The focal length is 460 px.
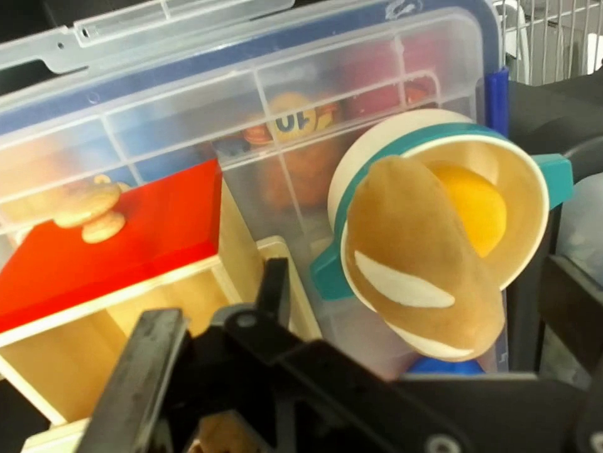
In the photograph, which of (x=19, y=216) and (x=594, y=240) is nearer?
(x=19, y=216)

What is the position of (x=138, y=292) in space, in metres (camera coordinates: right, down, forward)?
(-0.070, 0.029, 0.206)

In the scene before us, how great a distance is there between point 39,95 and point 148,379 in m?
0.222

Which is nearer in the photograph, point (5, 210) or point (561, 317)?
point (561, 317)

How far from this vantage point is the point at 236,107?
27.2cm

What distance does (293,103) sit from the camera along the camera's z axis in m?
0.276

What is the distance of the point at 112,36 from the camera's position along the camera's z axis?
299 mm

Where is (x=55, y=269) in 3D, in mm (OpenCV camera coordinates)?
(-115, 20, 226)

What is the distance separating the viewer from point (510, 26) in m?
1.023

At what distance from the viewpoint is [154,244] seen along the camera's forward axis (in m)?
0.213

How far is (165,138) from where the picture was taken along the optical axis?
27.4cm

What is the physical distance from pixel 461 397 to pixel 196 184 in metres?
0.195

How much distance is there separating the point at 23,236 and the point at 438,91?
0.886ft

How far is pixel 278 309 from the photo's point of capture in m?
0.126

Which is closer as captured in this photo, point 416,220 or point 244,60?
point 416,220

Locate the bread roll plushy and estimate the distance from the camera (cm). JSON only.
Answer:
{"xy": [411, 232], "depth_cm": 19.1}

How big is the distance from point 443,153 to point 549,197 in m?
0.068

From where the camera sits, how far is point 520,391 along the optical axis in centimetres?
8.9
